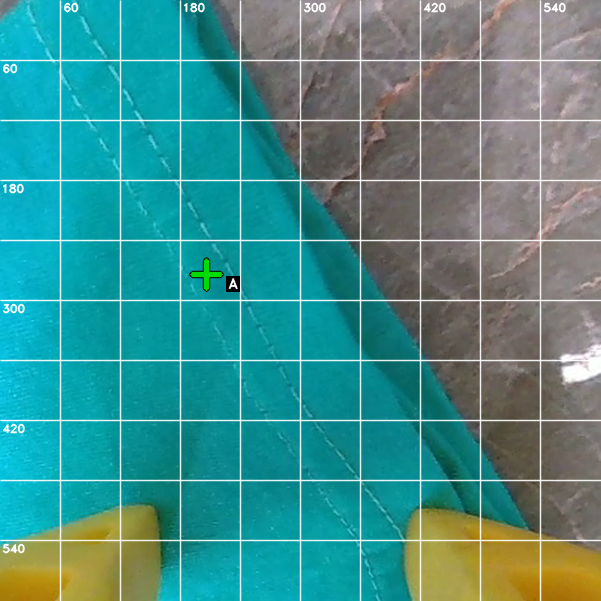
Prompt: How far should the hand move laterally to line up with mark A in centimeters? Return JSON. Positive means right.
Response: {"right_cm": -1.2}

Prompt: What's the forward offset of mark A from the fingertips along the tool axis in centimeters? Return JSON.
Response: {"answer_cm": 0.7}

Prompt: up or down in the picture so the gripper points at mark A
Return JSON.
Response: {"answer": "up"}

